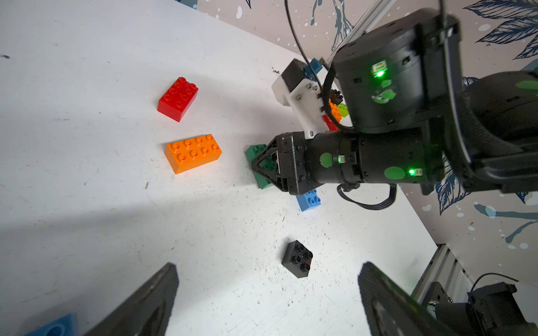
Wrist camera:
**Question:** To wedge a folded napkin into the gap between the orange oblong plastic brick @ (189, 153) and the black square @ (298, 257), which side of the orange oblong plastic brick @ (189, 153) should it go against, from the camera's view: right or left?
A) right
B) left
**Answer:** A)

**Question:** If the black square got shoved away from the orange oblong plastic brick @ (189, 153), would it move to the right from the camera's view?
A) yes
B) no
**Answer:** A)

